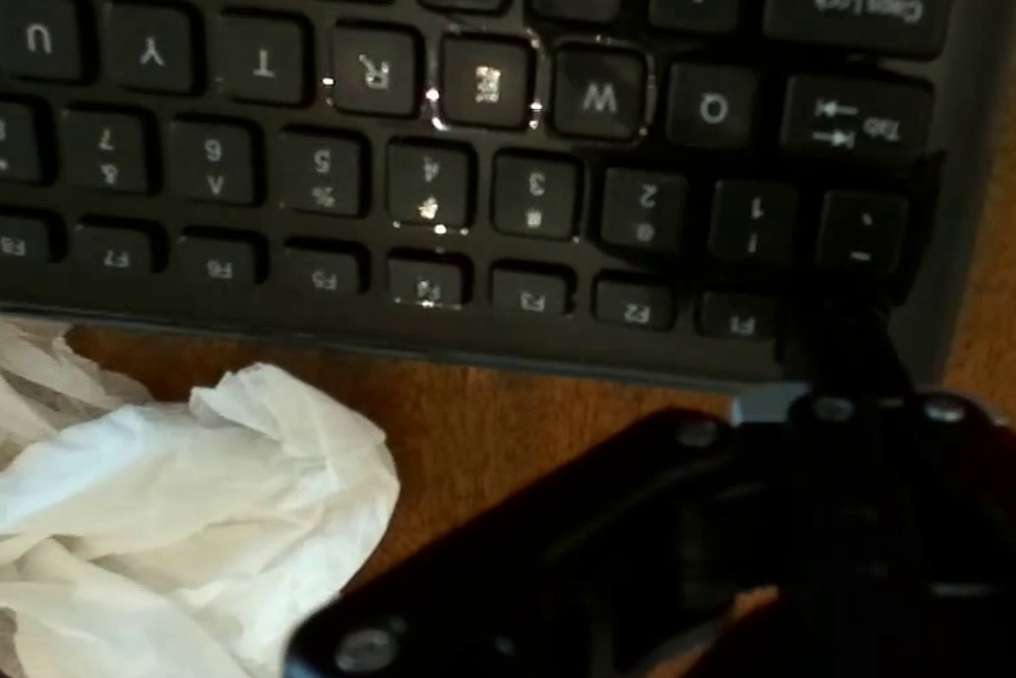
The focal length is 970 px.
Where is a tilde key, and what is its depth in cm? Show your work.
Position in the image: (874, 244)
Endpoints: (821, 224), (903, 239)
Size in the image = sqrt((903 - 821)^2 + (239 - 224)^2) = 83 px
Physical size ≈ 1.4 cm
Distance from the camera = focal length * physical size / size in the image = 970 * 1.4 / 83 = 16.4 cm
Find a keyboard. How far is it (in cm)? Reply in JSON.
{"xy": [328, 52], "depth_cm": 16.3}
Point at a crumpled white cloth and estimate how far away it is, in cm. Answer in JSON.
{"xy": [116, 503], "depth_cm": 20.3}
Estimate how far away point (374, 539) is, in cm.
20.8
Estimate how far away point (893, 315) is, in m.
0.17
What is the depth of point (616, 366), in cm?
18.3
